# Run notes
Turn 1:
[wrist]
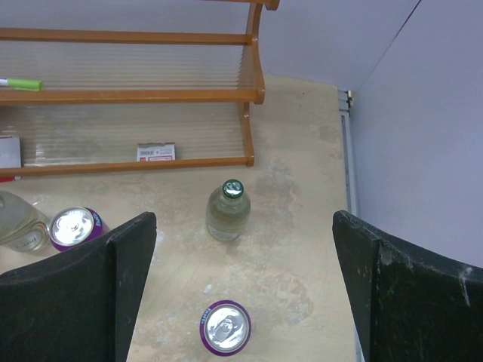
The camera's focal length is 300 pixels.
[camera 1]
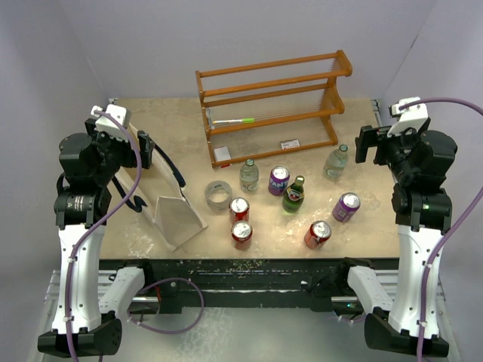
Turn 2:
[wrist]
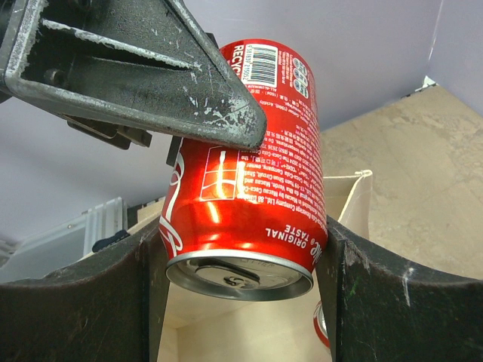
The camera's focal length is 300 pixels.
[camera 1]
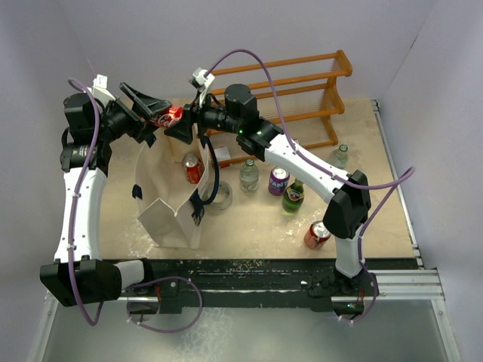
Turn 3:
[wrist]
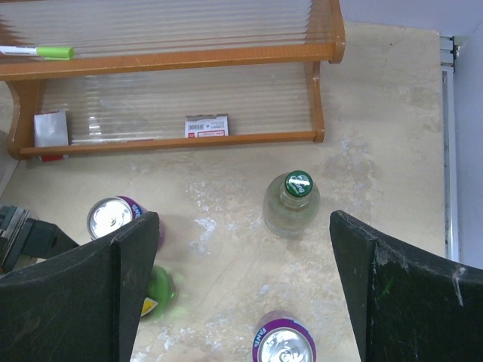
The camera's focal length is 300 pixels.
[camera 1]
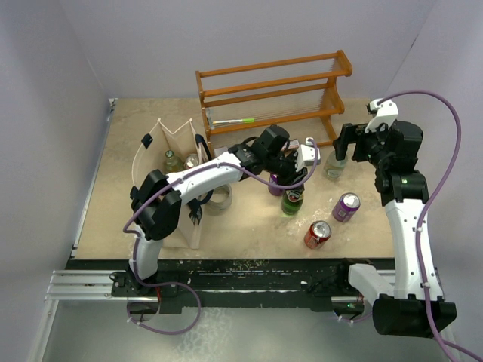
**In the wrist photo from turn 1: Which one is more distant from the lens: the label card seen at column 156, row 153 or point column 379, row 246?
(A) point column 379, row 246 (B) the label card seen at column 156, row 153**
B

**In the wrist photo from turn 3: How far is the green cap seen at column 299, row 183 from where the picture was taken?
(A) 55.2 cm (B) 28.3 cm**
B

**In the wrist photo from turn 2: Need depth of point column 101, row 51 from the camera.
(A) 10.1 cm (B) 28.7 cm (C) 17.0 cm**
A

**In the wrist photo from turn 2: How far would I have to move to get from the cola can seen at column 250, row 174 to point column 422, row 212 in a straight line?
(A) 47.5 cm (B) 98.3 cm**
A

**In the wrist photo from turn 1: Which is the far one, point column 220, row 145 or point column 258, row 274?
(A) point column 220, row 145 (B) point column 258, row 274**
A

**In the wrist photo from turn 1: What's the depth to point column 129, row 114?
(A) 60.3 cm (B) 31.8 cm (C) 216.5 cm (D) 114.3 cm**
A

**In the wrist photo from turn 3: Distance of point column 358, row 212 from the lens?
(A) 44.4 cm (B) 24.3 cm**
A

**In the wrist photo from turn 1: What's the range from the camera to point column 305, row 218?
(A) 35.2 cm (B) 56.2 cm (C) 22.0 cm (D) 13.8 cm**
B

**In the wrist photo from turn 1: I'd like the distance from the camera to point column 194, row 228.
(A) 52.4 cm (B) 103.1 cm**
A

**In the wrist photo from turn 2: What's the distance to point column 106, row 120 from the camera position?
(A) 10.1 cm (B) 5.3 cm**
A

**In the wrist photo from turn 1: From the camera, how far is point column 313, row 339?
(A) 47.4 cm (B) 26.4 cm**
A

